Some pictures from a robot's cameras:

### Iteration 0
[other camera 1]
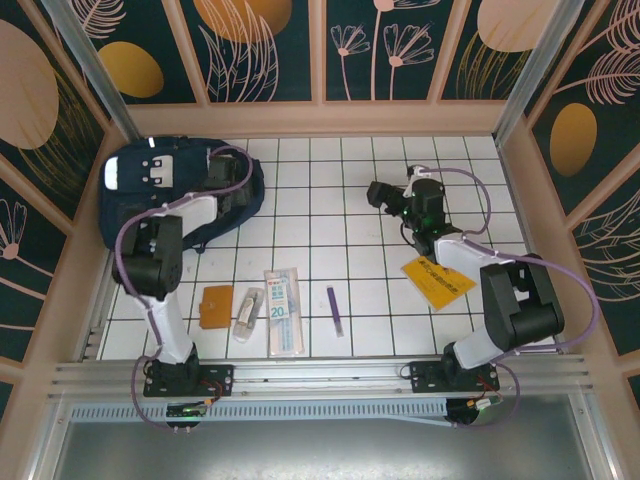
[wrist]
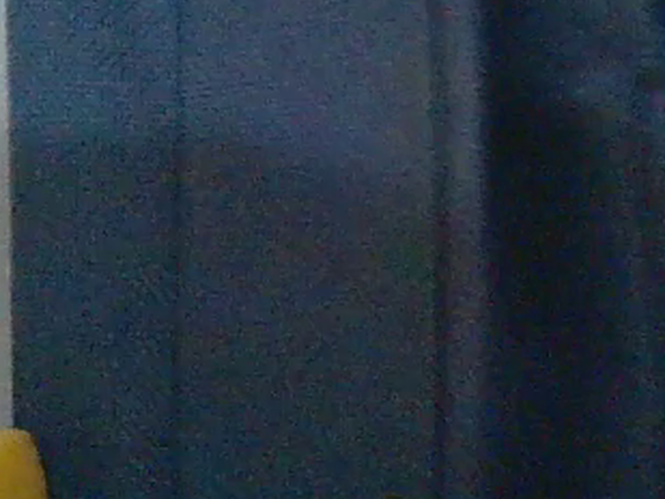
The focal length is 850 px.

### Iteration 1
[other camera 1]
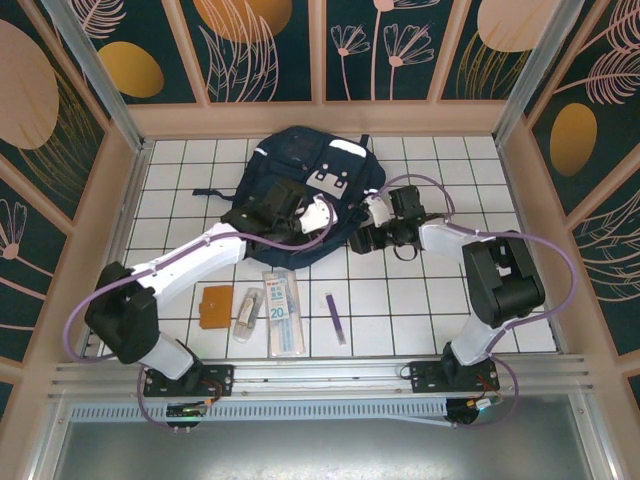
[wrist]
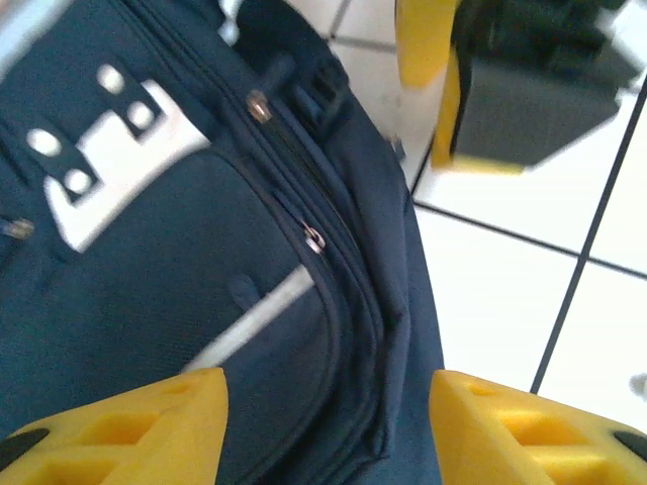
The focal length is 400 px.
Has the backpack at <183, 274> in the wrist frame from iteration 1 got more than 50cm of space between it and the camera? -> no
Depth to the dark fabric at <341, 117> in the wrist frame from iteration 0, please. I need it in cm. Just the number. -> 9.5
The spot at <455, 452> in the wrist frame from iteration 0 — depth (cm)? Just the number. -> 9.3
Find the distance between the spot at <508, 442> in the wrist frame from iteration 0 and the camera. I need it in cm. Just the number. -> 10.0
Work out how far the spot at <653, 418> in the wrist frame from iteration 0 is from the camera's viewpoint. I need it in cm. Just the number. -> 9.8
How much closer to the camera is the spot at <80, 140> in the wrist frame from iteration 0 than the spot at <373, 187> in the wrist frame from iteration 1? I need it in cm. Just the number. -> 10.6
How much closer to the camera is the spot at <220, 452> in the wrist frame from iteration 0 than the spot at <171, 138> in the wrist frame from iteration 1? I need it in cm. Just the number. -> 13.8
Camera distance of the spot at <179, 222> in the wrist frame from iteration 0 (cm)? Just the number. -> 9.3
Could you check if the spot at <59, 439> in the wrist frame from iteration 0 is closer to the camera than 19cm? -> yes
